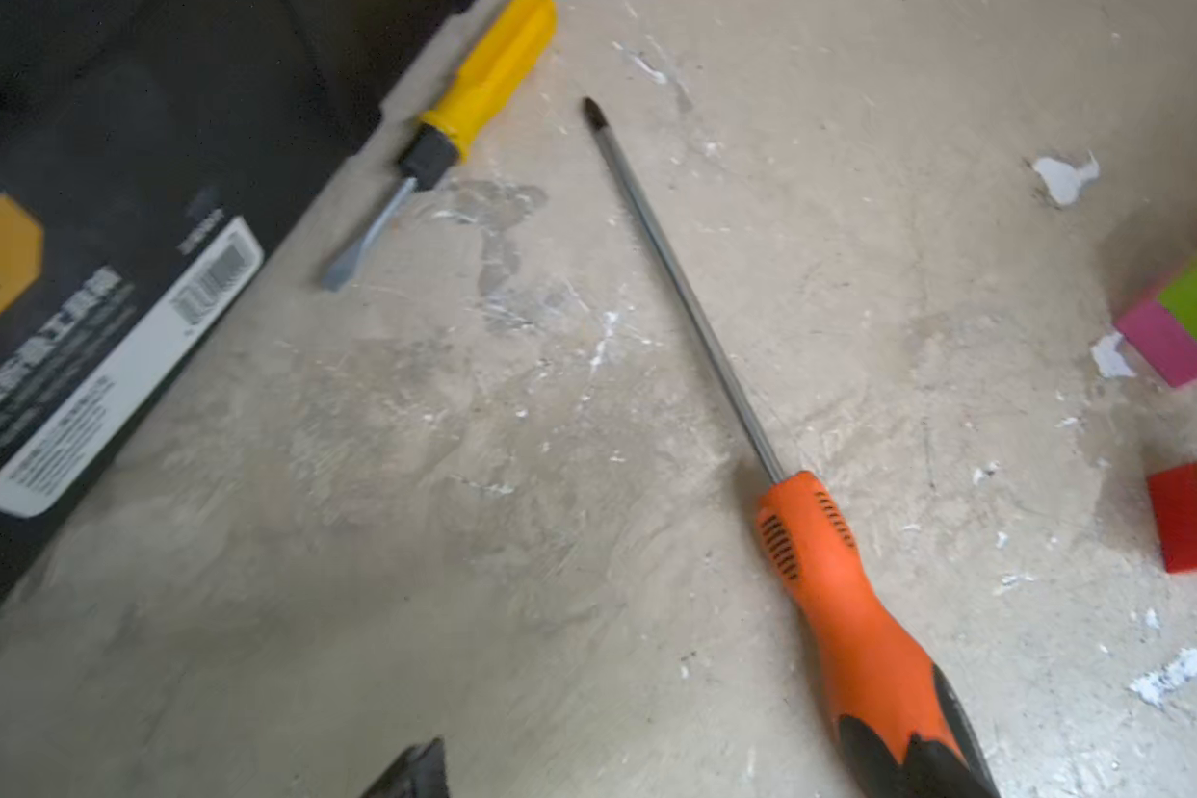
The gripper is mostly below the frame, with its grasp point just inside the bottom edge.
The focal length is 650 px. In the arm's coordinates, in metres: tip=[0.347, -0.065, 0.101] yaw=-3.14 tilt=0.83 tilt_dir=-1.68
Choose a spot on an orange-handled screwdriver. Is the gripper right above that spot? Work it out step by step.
Orange-handled screwdriver: at (893, 704)
Going straight down, the gripper lands at: (645, 730)
Error right in the image ≈ 0.060 m
Error up in the image ≈ 0.007 m
Image right, in the arm's axes = (cos(yaw), sin(yaw)) = (cos(-3.14), sin(-3.14)) = (-1.000, -0.002)
Image up, in the arm's axes = (-sin(yaw), cos(yaw)) = (0.002, -1.000)
Move = error right * image right + error up * image up = 0.060 * (-1.000, -0.002) + 0.007 * (0.002, -1.000) = (-0.060, -0.007) m
Goal = tip + move = (0.347, -0.065) + (-0.060, -0.007) = (0.287, -0.072) m
Distance to move = sqrt((-0.060)^2 + (-0.007)^2) = 0.060 m
Lined up (within 0.02 m)? 0.060 >= 0.02, so no
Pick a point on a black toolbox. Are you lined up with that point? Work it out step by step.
Black toolbox: at (90, 50)
Going straight down, the gripper lands at: (645, 730)
Error right in the image ≈ -0.110 m
Error up in the image ≈ 0.113 m
Image right, in the arm's axes = (cos(yaw), sin(yaw)) = (cos(-3.14), sin(-3.14)) = (-1.000, -0.002)
Image up, in the arm's axes = (-sin(yaw), cos(yaw)) = (0.002, -1.000)
Move = error right * image right + error up * image up = -0.110 * (-1.000, -0.002) + 0.113 * (0.002, -1.000) = (0.110, -0.113) m
Goal = tip + move = (0.347, -0.065) + (0.110, -0.113) = (0.457, -0.178) m
Distance to move = sqrt(0.110^2 + (-0.113)^2) = 0.158 m
Lined up (within 0.02 m)? 0.158 >= 0.02, so no
